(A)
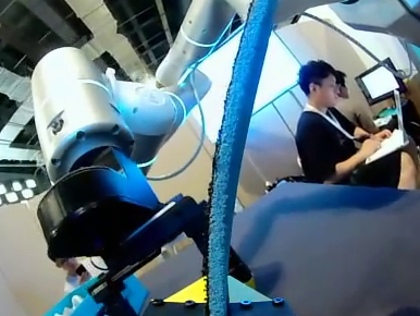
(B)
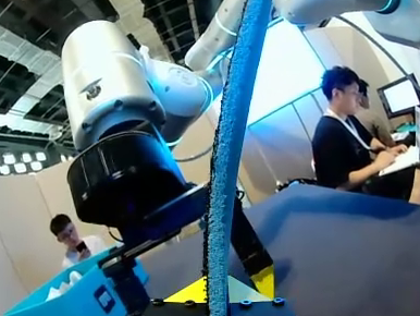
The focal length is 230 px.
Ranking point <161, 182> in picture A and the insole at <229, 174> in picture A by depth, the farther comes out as point <161, 182> in picture A.
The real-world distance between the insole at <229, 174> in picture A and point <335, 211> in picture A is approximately 44.8 centimetres.
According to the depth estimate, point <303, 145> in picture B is 194.3 centimetres from the camera.
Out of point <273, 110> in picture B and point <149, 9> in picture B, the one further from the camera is point <149, 9> in picture B.
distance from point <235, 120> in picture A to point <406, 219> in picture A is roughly 33.9 centimetres
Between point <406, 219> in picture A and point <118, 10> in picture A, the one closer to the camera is point <406, 219> in picture A.
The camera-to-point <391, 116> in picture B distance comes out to 190.6 centimetres.
